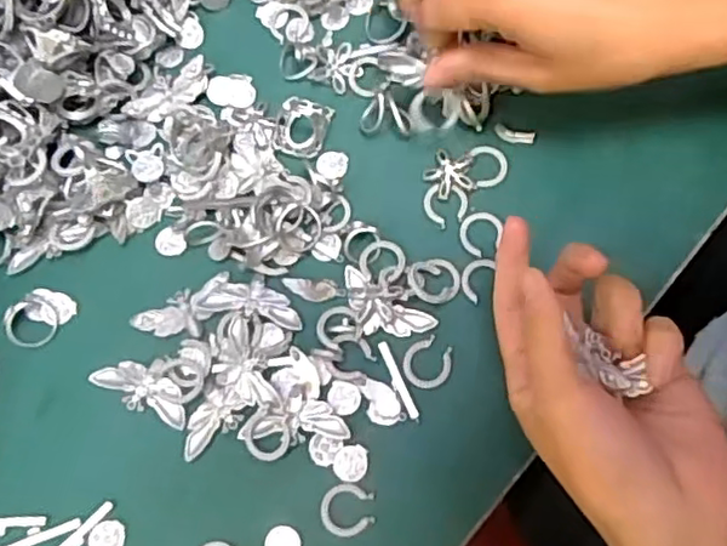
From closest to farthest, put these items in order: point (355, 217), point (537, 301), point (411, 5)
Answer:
point (537, 301) < point (411, 5) < point (355, 217)

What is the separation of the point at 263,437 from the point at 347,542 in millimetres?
58

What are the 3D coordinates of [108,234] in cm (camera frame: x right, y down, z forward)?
(-12.3, -1.9, 36.8)

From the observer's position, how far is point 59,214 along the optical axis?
364 mm

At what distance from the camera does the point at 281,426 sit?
1.102ft

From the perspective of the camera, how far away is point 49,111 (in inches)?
14.19

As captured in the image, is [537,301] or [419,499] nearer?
[537,301]

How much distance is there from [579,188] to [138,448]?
9.41 inches

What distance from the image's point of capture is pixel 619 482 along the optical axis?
250 mm

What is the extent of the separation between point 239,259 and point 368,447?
10.6 centimetres

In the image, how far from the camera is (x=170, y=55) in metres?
0.396

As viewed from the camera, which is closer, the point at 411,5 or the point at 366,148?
the point at 411,5

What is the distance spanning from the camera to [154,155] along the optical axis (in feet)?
1.228

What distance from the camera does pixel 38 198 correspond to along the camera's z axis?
1.154 feet

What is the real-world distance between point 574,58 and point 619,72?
1.9 centimetres

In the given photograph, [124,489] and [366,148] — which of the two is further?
[366,148]

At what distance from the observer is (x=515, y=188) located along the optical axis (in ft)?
1.186

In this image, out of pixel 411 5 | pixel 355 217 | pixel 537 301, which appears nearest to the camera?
pixel 537 301

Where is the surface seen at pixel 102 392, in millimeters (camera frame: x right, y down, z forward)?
(-118, 54, 347)

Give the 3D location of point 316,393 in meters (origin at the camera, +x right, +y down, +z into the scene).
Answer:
(-0.021, 0.054, 0.338)

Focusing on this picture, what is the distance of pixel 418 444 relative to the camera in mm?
333

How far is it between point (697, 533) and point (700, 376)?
16.8cm

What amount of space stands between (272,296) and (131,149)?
0.350ft
